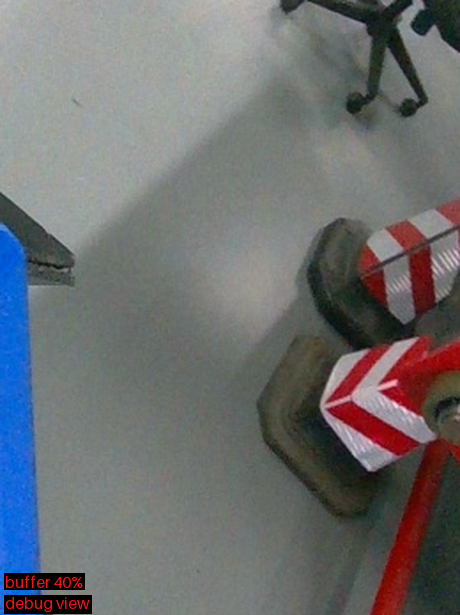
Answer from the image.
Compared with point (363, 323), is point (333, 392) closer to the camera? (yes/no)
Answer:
yes
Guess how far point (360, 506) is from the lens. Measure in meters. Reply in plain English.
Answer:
1.60 meters or so.
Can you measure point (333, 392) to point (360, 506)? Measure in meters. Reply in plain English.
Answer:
I'd say 0.28 meters.
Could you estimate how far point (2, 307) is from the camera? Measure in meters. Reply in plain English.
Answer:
Somewhere near 0.06 meters.
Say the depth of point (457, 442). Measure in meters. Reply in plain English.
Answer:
Roughly 0.66 meters.
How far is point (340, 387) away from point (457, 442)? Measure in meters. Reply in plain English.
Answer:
Estimated: 0.90 meters.
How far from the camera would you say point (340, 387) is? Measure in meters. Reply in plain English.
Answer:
Roughly 1.56 meters.
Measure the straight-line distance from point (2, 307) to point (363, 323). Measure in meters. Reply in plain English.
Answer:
Straight line: 1.82 meters.
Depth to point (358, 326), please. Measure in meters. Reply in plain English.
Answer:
Roughly 1.84 meters.
